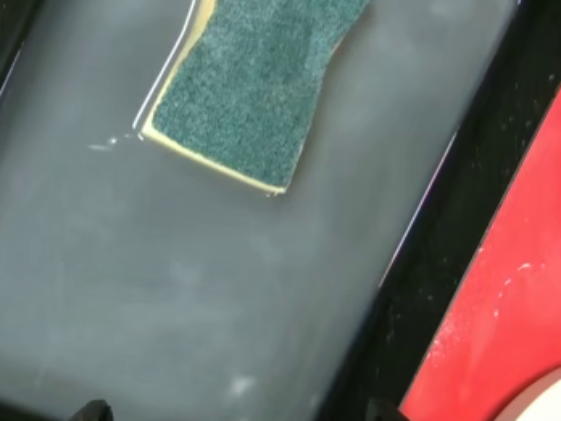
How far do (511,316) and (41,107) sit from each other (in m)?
0.226

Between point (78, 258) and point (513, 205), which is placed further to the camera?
point (513, 205)

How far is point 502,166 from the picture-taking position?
205mm

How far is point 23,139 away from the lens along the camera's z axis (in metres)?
0.187

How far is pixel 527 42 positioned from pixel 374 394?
15.5 cm

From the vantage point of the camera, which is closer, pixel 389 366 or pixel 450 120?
pixel 389 366

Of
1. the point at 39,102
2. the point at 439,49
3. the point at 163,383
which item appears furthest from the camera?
the point at 439,49

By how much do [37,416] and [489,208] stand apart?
0.627ft

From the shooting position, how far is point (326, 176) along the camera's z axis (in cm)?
22.0

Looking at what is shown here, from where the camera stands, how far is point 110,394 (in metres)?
0.203

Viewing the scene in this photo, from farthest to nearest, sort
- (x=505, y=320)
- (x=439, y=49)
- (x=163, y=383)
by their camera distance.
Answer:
(x=505, y=320) > (x=439, y=49) > (x=163, y=383)

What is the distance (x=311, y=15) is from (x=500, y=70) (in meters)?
0.094

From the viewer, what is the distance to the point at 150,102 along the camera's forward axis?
0.198 metres

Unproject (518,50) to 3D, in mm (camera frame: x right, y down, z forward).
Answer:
(97, -65, 227)

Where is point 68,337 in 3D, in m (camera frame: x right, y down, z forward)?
(-0.083, 0.050, 0.197)

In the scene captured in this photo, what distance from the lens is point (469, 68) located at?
23.4 cm

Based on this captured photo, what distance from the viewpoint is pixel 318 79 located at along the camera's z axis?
0.198 m

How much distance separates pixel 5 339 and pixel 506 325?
0.222 meters

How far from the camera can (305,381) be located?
22.6cm

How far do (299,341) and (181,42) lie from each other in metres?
0.130

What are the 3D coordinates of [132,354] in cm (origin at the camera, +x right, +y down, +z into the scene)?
(-6.0, 5.8, 20.4)

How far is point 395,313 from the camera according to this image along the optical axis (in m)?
0.218
